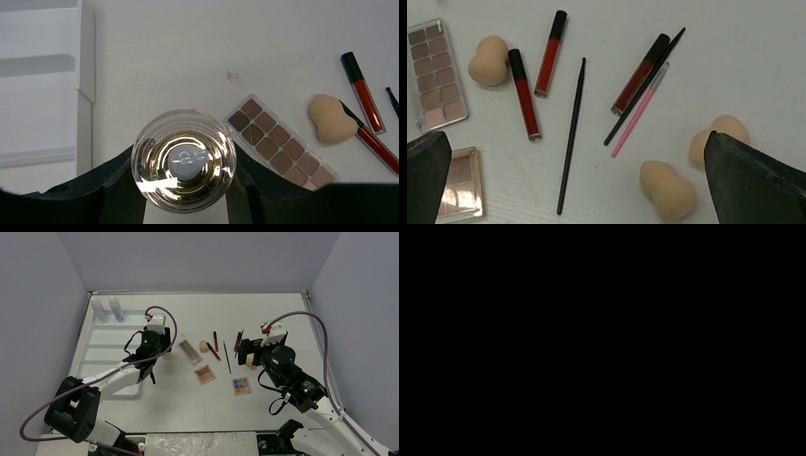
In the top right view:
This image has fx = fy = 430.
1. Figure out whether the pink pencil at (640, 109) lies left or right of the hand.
right
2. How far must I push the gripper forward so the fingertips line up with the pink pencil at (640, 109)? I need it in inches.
around 6.9 in
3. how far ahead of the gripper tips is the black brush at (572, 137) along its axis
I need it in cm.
around 15.0 cm
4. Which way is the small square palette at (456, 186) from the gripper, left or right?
left
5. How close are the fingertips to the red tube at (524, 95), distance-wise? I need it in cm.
around 28.6 cm
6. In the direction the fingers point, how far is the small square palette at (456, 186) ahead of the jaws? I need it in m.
around 0.103 m
